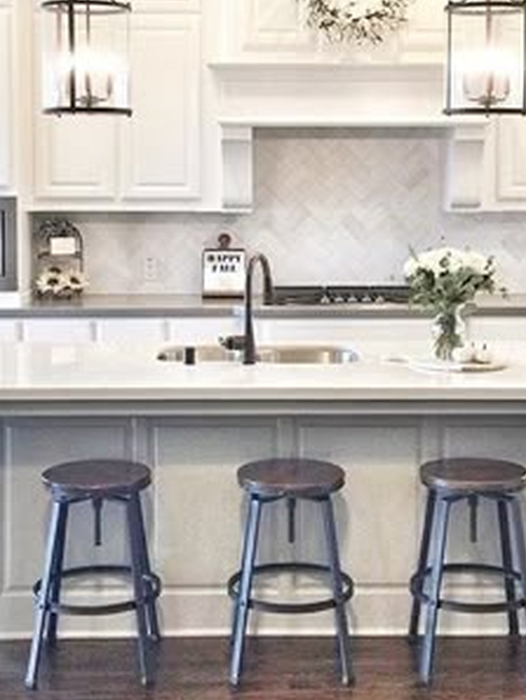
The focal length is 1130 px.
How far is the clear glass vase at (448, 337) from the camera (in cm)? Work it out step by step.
Edges: (455, 306), (456, 361)
Real span: about 18.8 cm
Span in pixels = sqrt((456 - 455)^2 + (361 - 306)^2) = 55 px
Depth = focal length * real span / span in pixels = 1130 * 18.8 / 55 = 386.3 cm
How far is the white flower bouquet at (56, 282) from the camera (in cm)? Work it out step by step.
Edges: (33, 282), (87, 282)
Real span: about 28.2 cm
Span in pixels = 87 - 33 = 54 px
Depth = focal length * real span / span in pixels = 1130 * 28.2 / 54 = 590.1 cm
